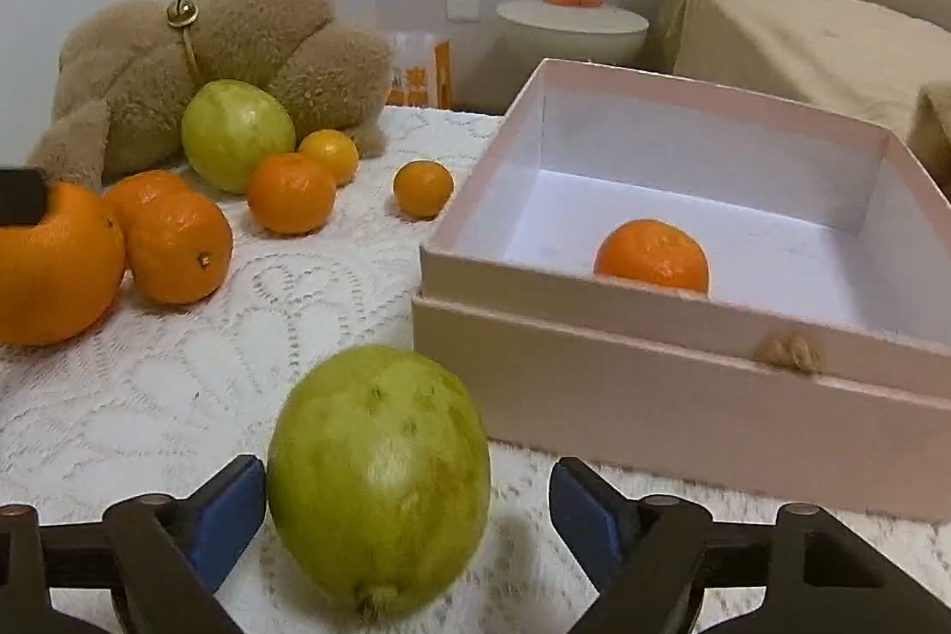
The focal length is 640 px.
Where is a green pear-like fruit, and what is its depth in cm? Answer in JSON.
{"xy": [378, 481], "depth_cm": 12.3}
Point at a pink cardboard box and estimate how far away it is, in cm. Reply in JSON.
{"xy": [698, 399], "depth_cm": 16.2}
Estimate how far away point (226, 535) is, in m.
0.109
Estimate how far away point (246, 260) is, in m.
0.289
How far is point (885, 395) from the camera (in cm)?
13.7
